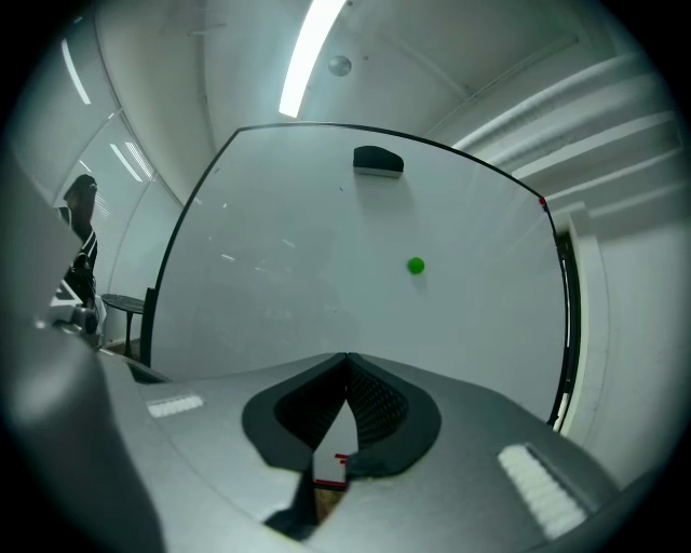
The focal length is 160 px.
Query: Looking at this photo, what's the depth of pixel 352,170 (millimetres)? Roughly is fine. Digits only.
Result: 345
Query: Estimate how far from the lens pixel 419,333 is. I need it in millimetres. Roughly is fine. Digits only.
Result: 264
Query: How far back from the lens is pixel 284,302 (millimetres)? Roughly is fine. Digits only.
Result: 271
